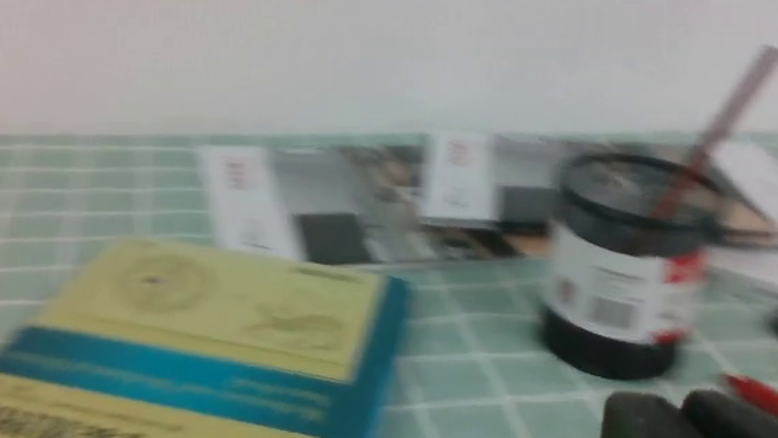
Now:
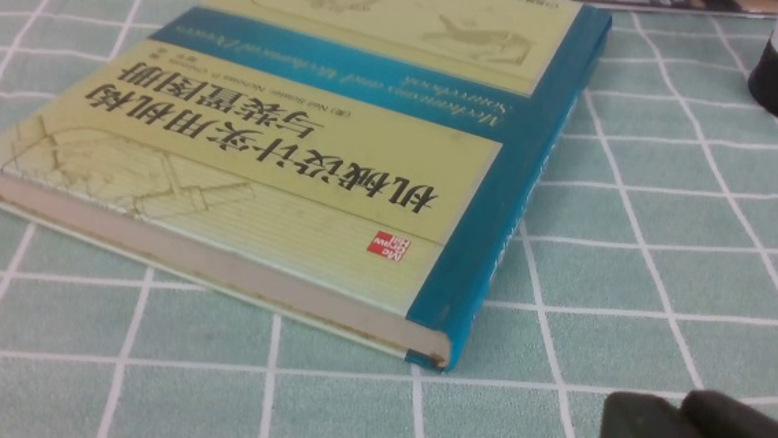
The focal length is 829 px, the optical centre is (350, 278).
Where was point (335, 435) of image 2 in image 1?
out of view
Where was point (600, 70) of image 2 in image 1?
[409, 334]
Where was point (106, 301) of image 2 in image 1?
out of view
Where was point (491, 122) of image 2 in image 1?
[314, 417]
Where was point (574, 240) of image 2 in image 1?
out of view
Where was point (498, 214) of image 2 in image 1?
out of view
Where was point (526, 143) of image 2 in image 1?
[349, 436]
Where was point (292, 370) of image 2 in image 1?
out of view
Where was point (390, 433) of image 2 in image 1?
out of view
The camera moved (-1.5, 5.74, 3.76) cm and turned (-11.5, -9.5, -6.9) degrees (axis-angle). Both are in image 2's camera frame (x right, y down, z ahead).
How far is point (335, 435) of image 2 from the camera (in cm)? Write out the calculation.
Same point in image 1: out of view, so can't triangulate
Estimated depth ~ 26.6 cm
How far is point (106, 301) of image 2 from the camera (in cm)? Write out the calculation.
Same point in image 1: out of view, so can't triangulate
Estimated depth ~ 30.4 cm
